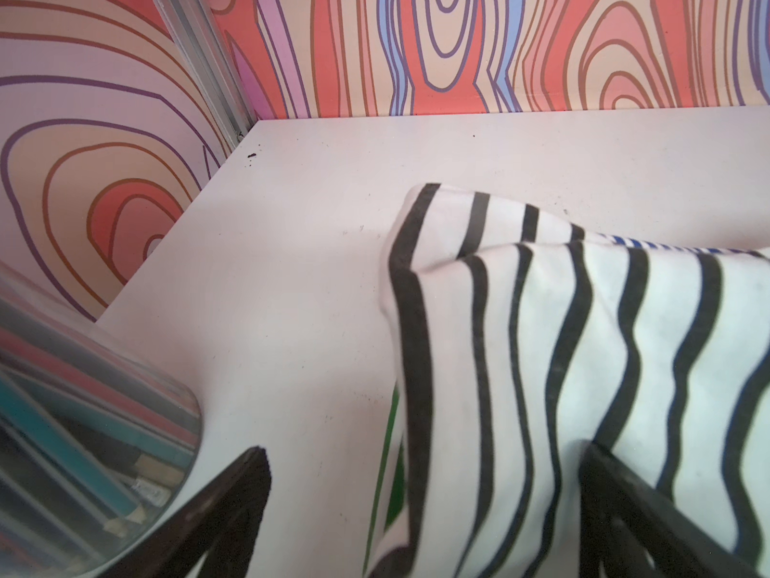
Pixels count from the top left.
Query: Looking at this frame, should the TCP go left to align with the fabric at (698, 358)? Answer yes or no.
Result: no
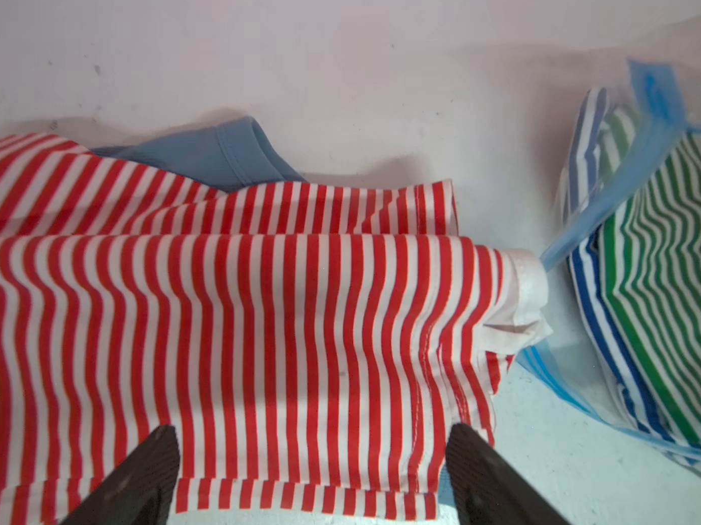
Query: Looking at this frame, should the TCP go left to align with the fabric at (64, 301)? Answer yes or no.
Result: yes
